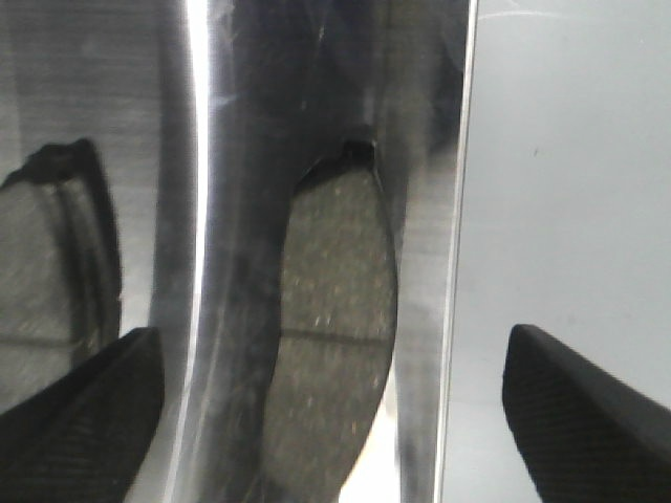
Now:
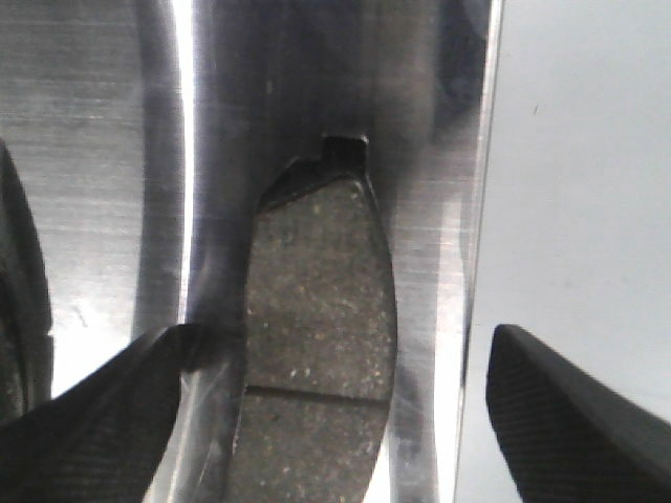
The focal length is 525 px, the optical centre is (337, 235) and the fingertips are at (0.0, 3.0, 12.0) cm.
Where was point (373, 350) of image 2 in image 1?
[378, 301]
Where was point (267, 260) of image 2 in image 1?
[299, 232]
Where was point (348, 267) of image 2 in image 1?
[360, 237]
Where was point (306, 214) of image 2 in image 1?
[329, 195]
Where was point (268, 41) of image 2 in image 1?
[304, 73]
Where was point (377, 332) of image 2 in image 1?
[382, 288]
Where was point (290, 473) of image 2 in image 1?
[313, 405]
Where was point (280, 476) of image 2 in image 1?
[305, 408]
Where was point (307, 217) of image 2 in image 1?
[330, 198]
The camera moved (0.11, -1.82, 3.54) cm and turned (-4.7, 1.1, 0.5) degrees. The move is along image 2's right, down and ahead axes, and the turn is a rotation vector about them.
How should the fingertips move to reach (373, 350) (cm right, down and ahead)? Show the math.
Match in image 1: (378, 301)
Lens distortion: small
With the camera's turn undone = (378, 301) rotated by (4.7, -1.1, -0.5) degrees = (368, 257)
Shift in y = 257 - 350 = -93 px
Pixels from centre = 257 - 235 = 22 px
Depth = (focal length × move down - pixels from centre × move ahead) / shift = (525 × (-1.82) - 22 × 3.54) / (-93) = (-955.5 - 77.88) / (-93) = -1033.38 / (-93) = 11.1 cm
Right of the camera = (x - centre x) × depth / focal length = (373 - 337) × 11.1 / 525 = 0.8 cm
Down from the camera = (y - centre y) × depth / focal length = (350 - 235) × 11.1 / 525 = 2.4 cm
From the fingertips = (right, down, depth) - fingertips = (0.8, 2.4, 11.1) - (0.0, 3.0, 12.0) = (0.8, -0.6, -0.9) cm
If I closed now, would that point be between the fingertips? yes
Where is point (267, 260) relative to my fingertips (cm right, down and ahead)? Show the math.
Match in image 1: (299, 232)
Lens distortion: small
With the camera's turn undone = (299, 232) rotated by (4.7, -1.1, -0.5) degrees = (288, 189)
Shift in y = 189 - 260 = -71 px
Pixels from centre = 189 - 235 = -46 px
Depth = (focal length × move down - pixels from centre × move ahead) / shift = (525 × (-1.82) - (-46) × 3.54) / (-71) = (-955.5 - (-162.84)) / (-71) = -792.66 / (-71) = 11.2 cm
Right of the camera = (x - centre x) × depth / focal length = (267 - 337) × 11.2 / 525 = -1.5 cm
Down from the camera = (y - centre y) × depth / focal length = (260 - 235) × 11.2 / 525 = 0.5 cm
From the fingertips = (right, down, depth) - fingertips = (-1.5, 0.5, 11.2) - (0.0, 3.0, 12.0) = (-1.5, -2.5, -0.8) cm
If I closed now, would that point be between the fingertips? no
